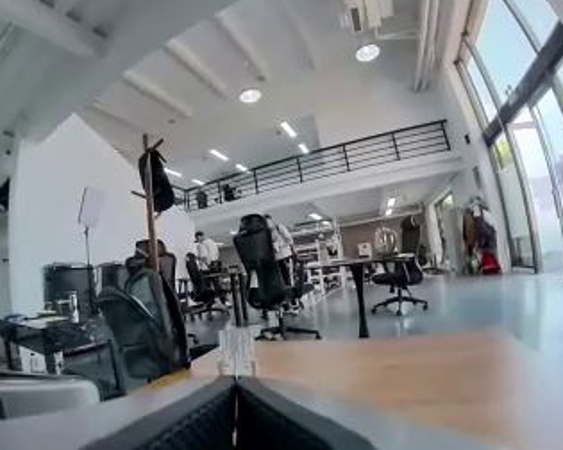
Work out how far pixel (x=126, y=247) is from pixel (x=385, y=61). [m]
Roughly 6.732 meters in a straight line.

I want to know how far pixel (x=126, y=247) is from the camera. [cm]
I'd say 372.0 centimeters.

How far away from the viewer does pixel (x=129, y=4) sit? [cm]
Estimated at 144.8 centimeters.

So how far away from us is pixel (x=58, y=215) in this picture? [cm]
Looks like 260.3 centimeters.

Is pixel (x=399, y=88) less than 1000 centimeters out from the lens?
Yes.

